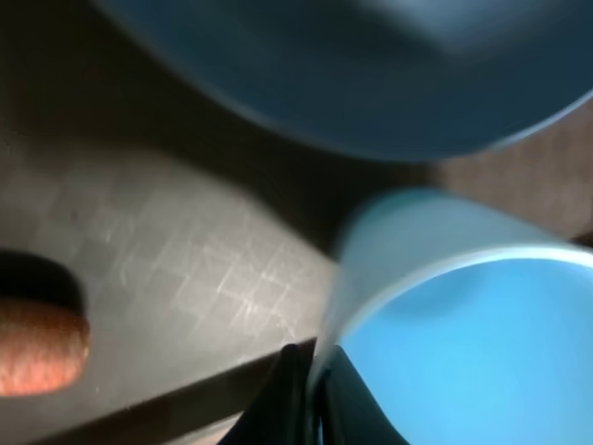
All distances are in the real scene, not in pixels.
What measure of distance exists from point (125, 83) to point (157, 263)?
0.199 feet

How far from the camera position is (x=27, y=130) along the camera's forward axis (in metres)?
0.118

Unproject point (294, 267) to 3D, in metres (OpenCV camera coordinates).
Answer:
(-0.001, 0.018, 0.162)

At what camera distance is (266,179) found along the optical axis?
0.476ft

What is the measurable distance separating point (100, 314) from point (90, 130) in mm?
64

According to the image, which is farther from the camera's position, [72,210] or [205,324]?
[205,324]

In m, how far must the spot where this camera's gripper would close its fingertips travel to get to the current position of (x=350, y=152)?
0.052

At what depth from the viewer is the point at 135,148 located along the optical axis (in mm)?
128

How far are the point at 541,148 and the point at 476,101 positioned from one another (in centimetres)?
8.6

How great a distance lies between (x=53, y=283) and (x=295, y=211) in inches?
3.39

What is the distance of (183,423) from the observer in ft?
0.553

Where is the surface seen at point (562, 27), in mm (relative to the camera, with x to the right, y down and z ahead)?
(83, -61, 122)

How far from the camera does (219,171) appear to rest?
0.456 feet

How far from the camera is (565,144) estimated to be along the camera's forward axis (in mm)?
183

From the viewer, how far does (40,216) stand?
12.7 centimetres

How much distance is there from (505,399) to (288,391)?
0.072m

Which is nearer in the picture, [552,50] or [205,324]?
[552,50]

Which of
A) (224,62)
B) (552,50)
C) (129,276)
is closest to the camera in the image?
(224,62)

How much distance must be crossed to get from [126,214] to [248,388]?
0.092 metres

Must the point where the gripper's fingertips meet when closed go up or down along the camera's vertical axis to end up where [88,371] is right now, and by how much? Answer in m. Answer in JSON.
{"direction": "down", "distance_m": 0.021}

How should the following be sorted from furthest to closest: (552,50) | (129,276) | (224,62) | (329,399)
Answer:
(129,276), (552,50), (224,62), (329,399)

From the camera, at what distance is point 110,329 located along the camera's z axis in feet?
0.481

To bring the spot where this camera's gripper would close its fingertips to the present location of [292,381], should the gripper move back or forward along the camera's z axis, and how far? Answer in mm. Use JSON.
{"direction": "back", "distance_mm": 22}

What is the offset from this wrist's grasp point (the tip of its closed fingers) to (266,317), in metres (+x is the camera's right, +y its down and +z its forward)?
(-0.014, 0.005, 0.070)

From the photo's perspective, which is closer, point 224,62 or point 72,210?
point 224,62

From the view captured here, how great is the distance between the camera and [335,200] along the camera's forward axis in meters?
0.157

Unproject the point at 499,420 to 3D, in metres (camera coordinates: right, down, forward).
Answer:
(0.054, 0.053, 0.105)
